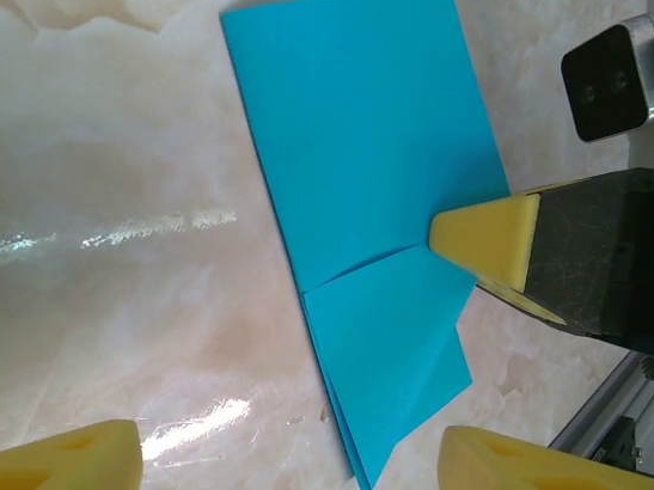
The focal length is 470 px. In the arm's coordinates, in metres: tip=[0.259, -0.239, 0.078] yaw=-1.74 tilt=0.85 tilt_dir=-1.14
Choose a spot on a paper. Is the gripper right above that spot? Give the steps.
Paper: pixel (368, 120)
Going straight down, the gripper lands at: (143, 385)
Error right in the picture ≈ 0.075 m
Error up in the picture ≈ 0.090 m
Picture right, in the arm's axes = (cos(yaw), sin(yaw)) = (cos(-1.74), sin(-1.74)) = (-0.168, -0.986)
Picture up, in the arm's axes = (-sin(yaw), cos(yaw)) = (0.986, -0.168)
Move = error right × picture right + error up × picture up = 0.075 × (-0.168, -0.986) + 0.090 × (0.986, -0.168) = (0.076, -0.089) m
Target = tip + move = (0.259, -0.239) + (0.076, -0.089) = (0.335, -0.328) m
Length of the move = √(0.076² + (-0.089)²) = 0.117 m
Lined up (within 0.02 m)? 0.117 ≥ 0.02, so no
